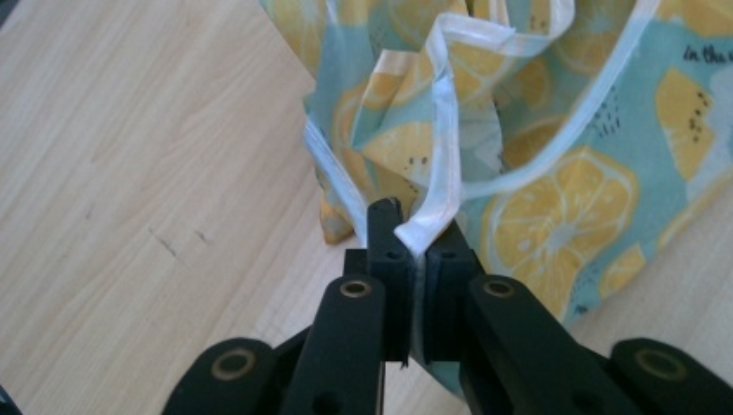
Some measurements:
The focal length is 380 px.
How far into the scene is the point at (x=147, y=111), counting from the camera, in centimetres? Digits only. 27.1
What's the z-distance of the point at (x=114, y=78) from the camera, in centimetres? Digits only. 28.5
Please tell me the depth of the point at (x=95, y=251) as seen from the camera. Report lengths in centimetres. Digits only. 25.9
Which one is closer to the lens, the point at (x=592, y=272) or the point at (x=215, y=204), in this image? point at (x=592, y=272)
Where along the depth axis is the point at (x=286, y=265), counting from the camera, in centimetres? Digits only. 22.0
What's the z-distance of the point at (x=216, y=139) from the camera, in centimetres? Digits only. 25.0
